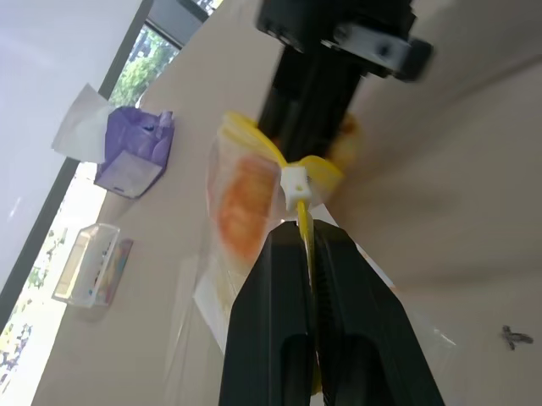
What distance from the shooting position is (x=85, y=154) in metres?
0.397

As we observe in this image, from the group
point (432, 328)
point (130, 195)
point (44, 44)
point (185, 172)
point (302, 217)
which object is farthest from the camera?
point (44, 44)

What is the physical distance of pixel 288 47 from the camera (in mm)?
139

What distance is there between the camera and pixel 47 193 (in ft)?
2.213

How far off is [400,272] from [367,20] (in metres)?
0.106

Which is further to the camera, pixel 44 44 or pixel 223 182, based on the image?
pixel 44 44

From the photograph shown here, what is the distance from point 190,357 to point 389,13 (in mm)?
232

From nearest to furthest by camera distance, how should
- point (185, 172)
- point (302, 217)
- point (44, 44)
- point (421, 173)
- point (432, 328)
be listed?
point (302, 217) → point (432, 328) → point (421, 173) → point (185, 172) → point (44, 44)

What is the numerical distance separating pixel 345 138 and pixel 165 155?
30.0cm

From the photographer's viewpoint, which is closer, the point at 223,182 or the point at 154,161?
the point at 223,182

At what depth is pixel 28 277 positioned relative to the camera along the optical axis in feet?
2.054

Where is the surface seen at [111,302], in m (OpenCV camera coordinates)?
(-0.183, 0.110, 0.381)

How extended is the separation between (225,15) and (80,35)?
1.603 ft

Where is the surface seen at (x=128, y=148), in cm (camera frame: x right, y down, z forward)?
(-16.6, -6.8, 38.7)

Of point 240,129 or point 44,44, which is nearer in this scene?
point 240,129

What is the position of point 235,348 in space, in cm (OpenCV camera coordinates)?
(-0.6, 2.6, 6.0)

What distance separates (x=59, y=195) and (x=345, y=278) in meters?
0.767

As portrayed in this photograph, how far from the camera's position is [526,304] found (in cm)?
11.1

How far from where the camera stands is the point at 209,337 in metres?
0.225

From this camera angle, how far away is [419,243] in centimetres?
14.6

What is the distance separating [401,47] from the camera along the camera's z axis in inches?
5.12

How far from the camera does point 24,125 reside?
0.670 m

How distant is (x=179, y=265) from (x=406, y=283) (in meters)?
0.208
